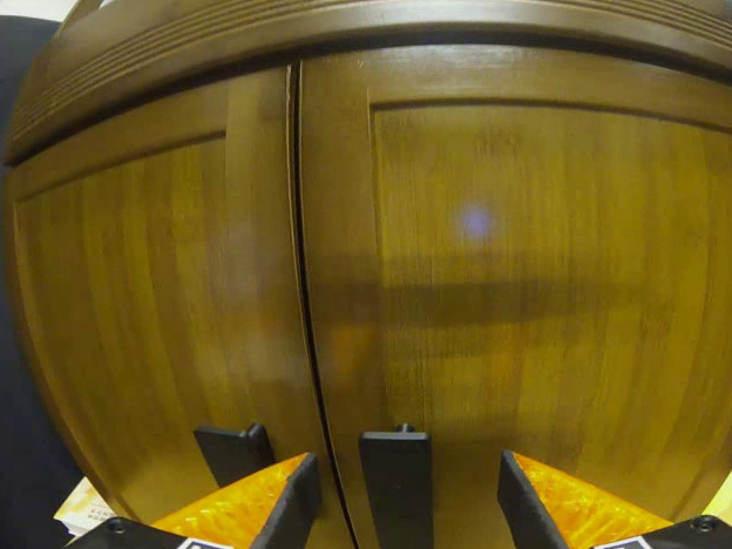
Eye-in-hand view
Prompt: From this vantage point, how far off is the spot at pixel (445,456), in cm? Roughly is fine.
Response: approx. 17 cm

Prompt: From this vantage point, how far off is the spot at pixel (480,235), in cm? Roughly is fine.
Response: approx. 14 cm

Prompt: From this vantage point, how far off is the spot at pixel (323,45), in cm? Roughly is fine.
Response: approx. 13 cm

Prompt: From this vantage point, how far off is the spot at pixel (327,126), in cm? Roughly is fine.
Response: approx. 14 cm

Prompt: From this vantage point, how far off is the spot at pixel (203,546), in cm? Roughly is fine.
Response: approx. 6 cm

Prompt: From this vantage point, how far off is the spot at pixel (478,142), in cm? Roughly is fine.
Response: approx. 13 cm

